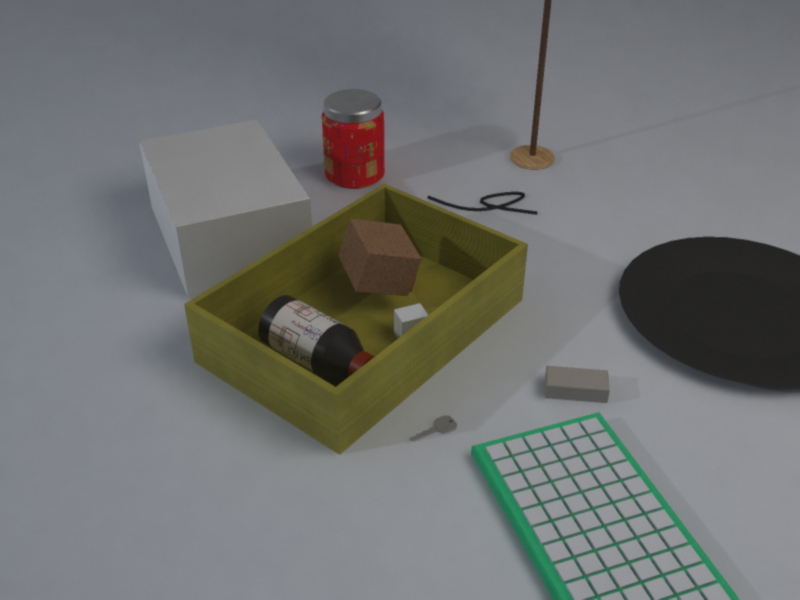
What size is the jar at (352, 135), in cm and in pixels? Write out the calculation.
True size: about 12.7 cm
Edges: (351, 89), (355, 188)
Apparent size = sqrt((355 - 351)^2 + (188 - 89)^2) = 99 px
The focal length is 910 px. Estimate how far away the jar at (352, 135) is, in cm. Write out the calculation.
Distance from the camera = focal length * true size / apparent size = 910 * 12.7 / 99 = 116.7 cm
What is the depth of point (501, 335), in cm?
96.3
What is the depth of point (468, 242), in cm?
101.4
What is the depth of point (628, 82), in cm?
147.2
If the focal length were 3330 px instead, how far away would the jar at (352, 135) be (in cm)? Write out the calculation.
Distance from the camera = focal length * true size / apparent size = 3330 * 12.7 / 99 = 427.2 cm
